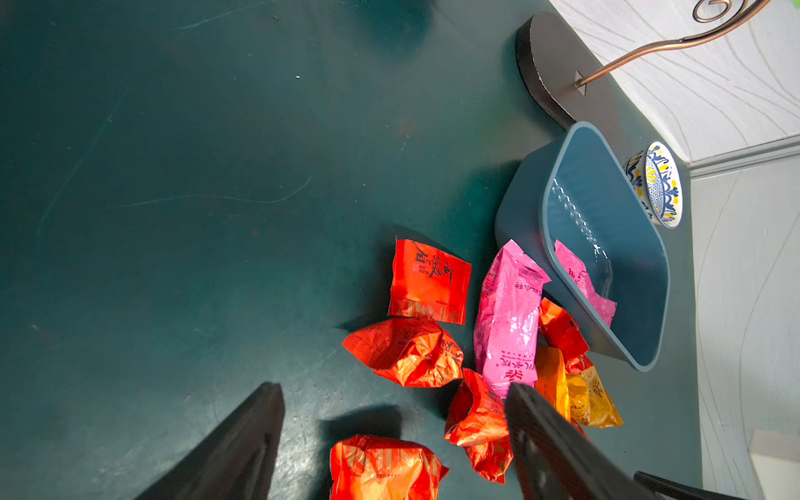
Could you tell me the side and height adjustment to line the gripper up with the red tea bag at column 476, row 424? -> right by 0.057 meters, down by 0.109 meters
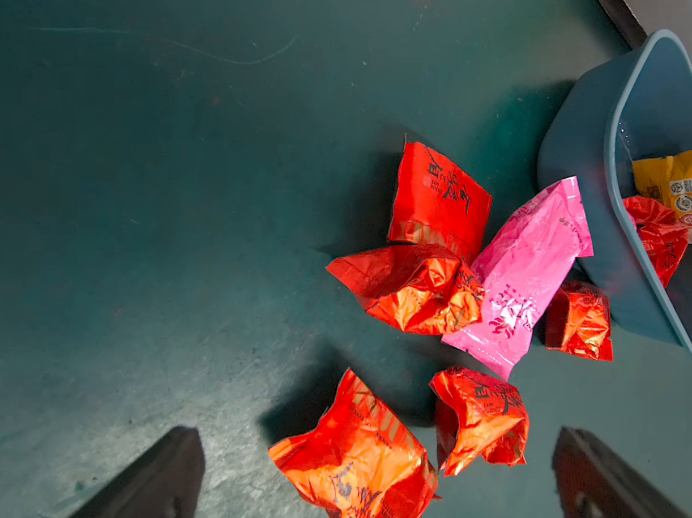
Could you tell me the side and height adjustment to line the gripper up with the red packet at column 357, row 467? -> left by 0.012 meters, down by 0.086 meters
